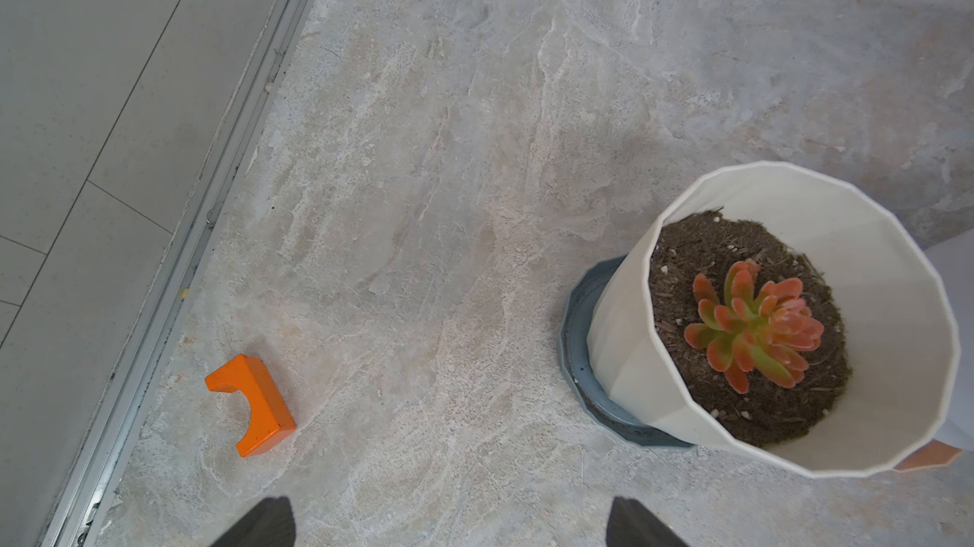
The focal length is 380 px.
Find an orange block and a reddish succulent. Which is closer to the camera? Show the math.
Orange block: pixel (244, 374), depth ≈ 26.5 cm
Reddish succulent: pixel (755, 332), depth ≈ 19.2 cm
Depths: 19.2 < 26.5
Answer: reddish succulent
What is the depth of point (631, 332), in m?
0.187
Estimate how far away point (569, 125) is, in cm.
34.6
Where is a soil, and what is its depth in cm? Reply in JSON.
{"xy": [706, 242], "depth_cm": 22.5}
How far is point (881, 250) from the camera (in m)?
0.188
